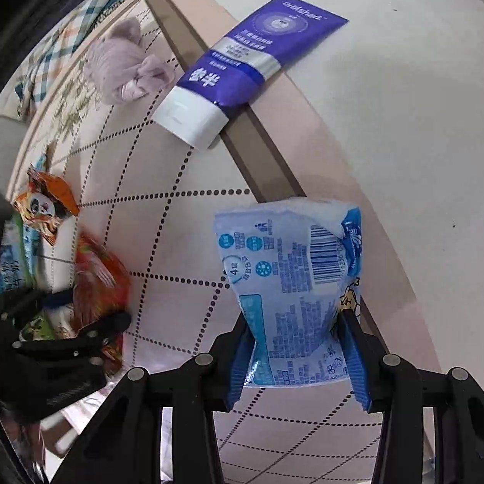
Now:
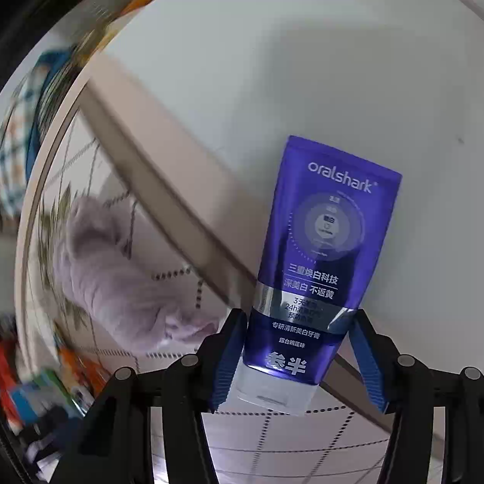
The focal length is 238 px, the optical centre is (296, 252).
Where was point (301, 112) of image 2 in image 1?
out of view
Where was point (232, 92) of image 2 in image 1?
out of view
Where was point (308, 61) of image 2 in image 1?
out of view
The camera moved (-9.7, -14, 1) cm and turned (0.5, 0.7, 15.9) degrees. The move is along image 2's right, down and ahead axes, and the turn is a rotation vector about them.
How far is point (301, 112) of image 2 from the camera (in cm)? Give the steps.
In image 1: out of view, so can't triangulate
Estimated depth: about 9.4 cm
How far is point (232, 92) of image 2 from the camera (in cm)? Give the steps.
In image 1: out of view, so can't triangulate
Estimated depth: about 9.3 cm
